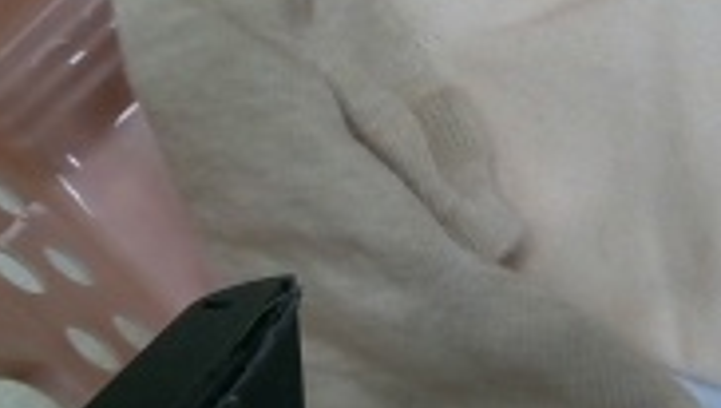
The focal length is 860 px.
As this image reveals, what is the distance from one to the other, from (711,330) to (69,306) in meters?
0.103

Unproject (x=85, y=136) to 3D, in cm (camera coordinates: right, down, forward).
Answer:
(-4.8, -1.2, 16.9)

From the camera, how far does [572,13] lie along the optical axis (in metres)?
0.149

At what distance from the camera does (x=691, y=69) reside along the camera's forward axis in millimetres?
141

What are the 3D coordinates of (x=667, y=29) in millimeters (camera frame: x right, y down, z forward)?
(52, -30, 143)

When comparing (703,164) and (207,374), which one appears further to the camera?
(703,164)

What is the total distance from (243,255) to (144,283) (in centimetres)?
3.7

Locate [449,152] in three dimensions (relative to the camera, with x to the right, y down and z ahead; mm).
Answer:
(16, -9, 150)

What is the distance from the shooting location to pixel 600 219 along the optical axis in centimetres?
14.8

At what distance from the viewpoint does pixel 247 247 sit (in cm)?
13.9

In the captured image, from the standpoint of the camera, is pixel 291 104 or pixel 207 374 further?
pixel 291 104

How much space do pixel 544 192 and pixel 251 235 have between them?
0.051 metres

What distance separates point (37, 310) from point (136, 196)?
1.79 inches

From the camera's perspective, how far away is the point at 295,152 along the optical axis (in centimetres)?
13.6

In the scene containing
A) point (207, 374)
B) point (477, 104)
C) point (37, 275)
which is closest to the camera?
point (207, 374)

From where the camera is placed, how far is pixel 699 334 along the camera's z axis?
14.2 cm

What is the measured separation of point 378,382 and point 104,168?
72mm

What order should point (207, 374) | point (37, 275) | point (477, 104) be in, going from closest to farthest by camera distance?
point (207, 374) < point (37, 275) < point (477, 104)

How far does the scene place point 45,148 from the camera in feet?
0.555

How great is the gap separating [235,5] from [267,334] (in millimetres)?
71

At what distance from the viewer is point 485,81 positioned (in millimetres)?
154

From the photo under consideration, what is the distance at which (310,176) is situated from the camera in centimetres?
13.5
